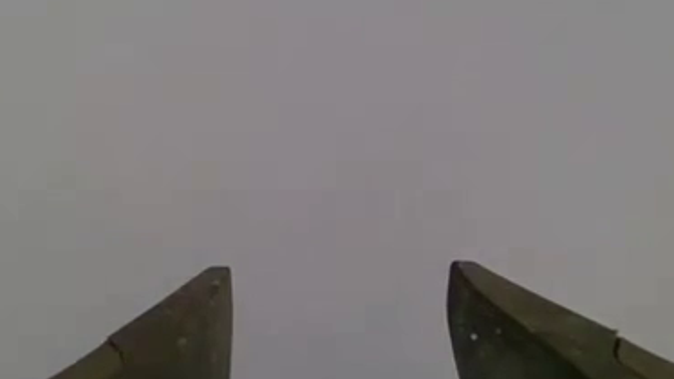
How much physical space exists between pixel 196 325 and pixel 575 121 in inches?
6.27

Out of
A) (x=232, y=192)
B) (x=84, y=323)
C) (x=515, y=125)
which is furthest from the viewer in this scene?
(x=515, y=125)

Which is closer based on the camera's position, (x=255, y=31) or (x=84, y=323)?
(x=84, y=323)

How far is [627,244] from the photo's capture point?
187mm

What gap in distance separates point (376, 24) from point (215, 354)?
0.139m

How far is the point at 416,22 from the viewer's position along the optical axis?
20.0cm

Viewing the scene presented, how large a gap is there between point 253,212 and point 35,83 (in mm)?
76

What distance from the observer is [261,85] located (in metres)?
0.180

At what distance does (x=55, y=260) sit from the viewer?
0.150m

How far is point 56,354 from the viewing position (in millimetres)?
143

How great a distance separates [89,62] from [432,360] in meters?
0.132

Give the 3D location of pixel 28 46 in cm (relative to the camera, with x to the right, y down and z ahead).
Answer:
(-9.4, -4.4, 16.9)

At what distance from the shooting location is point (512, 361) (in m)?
0.084

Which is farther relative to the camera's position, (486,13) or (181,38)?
(486,13)

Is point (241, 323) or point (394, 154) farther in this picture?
point (394, 154)

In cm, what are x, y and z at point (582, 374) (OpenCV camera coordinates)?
(2.7, 2.1, 6.9)

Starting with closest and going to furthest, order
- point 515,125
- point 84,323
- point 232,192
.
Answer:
point 84,323, point 232,192, point 515,125

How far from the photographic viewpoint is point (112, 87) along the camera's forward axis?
170 millimetres

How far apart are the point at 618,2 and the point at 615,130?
5.2cm

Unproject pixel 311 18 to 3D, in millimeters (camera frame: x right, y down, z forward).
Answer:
(-9, -56, 192)

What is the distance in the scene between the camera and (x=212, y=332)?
0.085m

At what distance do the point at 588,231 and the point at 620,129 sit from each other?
0.040m

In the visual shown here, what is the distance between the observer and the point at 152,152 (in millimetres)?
166
